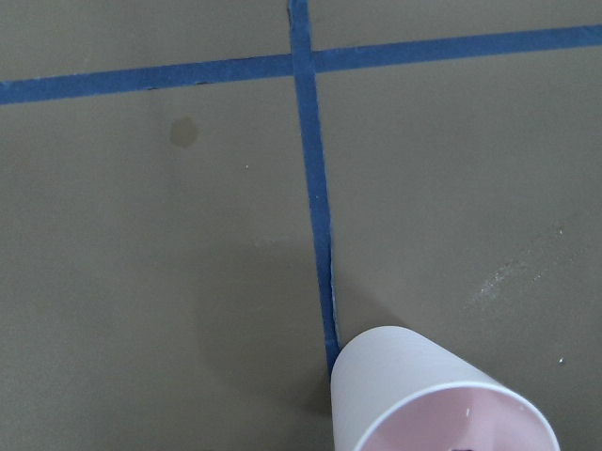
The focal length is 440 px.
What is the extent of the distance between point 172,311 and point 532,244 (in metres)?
0.185

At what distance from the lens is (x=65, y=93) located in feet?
0.643

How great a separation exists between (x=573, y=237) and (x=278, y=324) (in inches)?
6.26

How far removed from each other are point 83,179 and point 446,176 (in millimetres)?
173

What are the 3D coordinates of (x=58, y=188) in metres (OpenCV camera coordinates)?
(-0.111, -0.018, 0.201)

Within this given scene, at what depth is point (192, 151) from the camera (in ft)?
0.671

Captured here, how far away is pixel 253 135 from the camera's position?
0.206 m

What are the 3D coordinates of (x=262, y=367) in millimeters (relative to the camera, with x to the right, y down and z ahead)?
(-19, 70, 220)

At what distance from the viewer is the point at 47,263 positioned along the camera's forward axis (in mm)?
204

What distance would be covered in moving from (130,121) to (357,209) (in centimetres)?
11.4

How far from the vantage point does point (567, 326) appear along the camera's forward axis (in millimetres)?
233

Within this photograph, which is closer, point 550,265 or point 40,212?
point 40,212

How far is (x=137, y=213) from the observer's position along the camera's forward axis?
205 mm

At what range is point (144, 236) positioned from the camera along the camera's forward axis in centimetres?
20.7

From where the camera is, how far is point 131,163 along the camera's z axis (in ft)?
0.664

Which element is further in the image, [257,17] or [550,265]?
[550,265]

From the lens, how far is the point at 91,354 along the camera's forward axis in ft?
0.692

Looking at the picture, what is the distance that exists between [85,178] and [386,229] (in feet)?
0.474

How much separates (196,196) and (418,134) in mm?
111

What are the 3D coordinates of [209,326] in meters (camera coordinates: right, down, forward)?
(-0.045, 0.048, 0.215)
